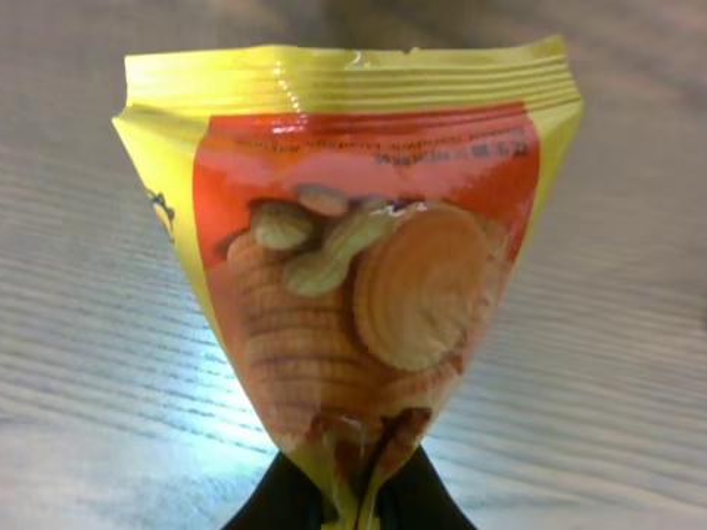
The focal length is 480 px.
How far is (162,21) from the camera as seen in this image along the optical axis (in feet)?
0.599

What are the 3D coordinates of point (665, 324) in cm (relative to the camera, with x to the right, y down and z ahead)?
(13.8, 2.7, 21.2)

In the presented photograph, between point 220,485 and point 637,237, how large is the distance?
21.3 centimetres

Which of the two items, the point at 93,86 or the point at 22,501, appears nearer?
the point at 93,86

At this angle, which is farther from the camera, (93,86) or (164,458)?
(164,458)

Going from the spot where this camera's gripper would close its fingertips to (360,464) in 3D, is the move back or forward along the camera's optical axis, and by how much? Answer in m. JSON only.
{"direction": "back", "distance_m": 0.025}

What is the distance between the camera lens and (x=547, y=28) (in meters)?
0.190

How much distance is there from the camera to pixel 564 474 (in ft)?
0.726

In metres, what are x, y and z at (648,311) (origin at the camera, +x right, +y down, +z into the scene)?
(0.130, 0.020, 0.211)

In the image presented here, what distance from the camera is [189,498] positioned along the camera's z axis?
215 millimetres

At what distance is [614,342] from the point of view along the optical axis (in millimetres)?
212

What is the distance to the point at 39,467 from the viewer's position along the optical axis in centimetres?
20.9

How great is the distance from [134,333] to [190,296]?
0.029 m

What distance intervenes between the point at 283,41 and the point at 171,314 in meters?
0.120

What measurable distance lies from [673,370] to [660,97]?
0.392 ft

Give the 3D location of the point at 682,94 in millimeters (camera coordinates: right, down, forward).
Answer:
(135, -70, 196)

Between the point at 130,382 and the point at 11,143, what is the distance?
0.108 meters

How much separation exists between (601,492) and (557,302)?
3.79 inches

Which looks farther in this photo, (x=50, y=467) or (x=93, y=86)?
(x=50, y=467)

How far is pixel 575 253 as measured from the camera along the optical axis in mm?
205

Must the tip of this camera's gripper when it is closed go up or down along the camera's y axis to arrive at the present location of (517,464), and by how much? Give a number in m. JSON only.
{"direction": "down", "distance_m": 0.058}

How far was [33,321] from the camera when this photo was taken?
199mm

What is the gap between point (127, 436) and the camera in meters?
0.209

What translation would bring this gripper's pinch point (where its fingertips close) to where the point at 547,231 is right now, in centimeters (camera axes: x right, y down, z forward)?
(8.4, -4.8, 10.8)

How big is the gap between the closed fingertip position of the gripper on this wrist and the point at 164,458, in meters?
0.152
